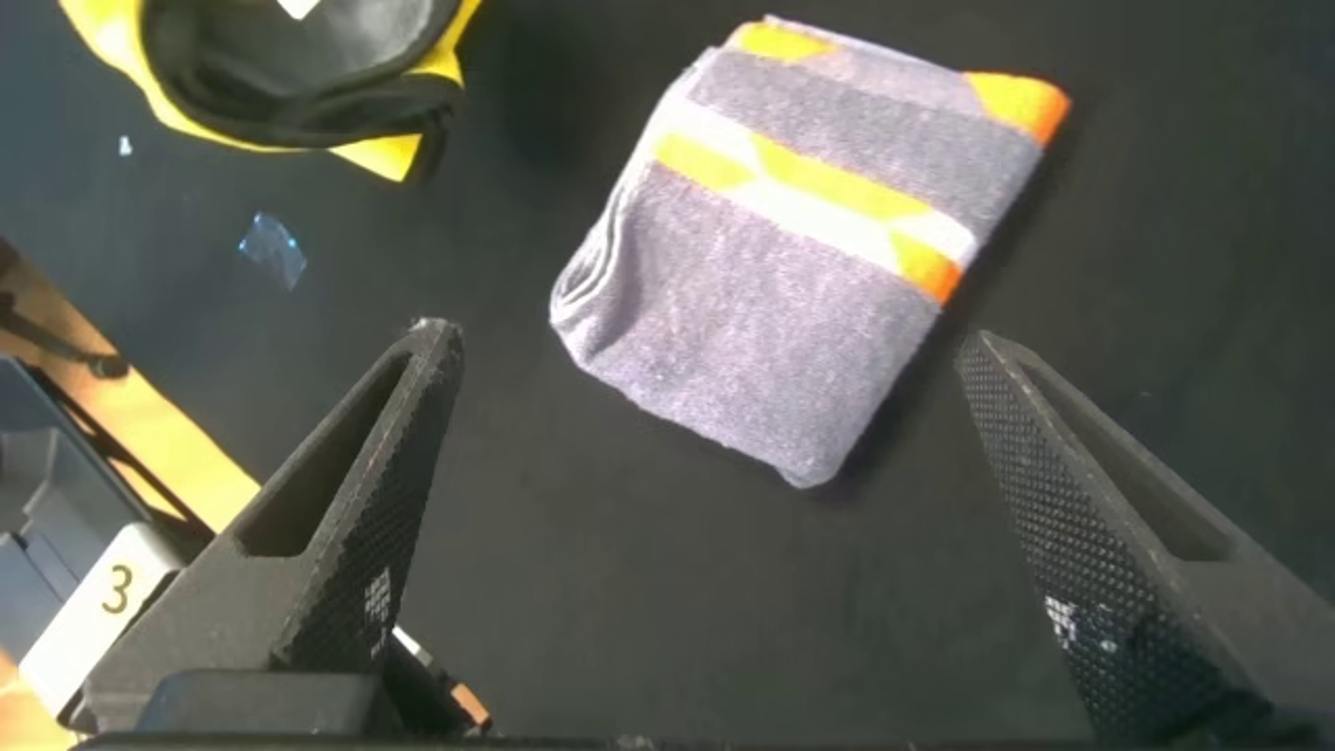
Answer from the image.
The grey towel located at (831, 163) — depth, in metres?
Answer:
0.308 m.
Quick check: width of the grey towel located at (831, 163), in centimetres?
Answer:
16.4 cm.
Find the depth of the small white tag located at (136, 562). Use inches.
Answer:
19.1 in.
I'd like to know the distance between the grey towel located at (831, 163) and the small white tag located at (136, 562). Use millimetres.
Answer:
542 mm.
